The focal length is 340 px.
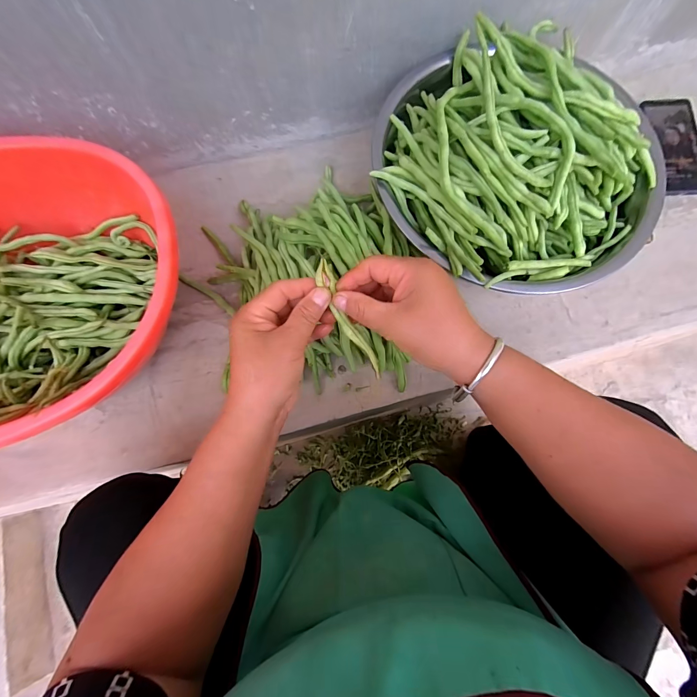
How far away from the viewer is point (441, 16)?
41.3cm

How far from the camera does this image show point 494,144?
33.7 cm

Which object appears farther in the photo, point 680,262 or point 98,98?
point 680,262

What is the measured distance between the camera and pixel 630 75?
0.562 metres

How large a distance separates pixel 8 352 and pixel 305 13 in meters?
0.518

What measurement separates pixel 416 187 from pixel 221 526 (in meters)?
0.387

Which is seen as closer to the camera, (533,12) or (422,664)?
(422,664)

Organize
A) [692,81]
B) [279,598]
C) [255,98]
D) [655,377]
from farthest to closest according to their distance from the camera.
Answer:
[655,377] → [692,81] → [255,98] → [279,598]

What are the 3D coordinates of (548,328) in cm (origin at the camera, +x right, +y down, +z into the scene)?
(28.6, -2.9, 48.0)

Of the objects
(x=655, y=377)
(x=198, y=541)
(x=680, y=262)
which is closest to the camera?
(x=198, y=541)

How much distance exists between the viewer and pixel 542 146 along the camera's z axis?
33.8 cm

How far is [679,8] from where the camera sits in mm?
483

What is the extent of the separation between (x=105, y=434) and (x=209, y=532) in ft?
0.997

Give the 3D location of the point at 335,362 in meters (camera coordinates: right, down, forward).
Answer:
(-0.018, 0.019, 0.463)

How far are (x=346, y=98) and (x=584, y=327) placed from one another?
471 mm

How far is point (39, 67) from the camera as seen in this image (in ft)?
1.183

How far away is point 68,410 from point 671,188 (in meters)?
0.855

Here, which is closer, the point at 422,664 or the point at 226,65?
the point at 422,664

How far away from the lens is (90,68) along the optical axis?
37.3 centimetres

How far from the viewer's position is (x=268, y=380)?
9.70 inches

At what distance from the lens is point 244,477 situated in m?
0.243

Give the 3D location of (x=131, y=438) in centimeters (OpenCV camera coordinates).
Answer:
(-28.6, 11.8, 44.1)

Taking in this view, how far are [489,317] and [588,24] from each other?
0.432m
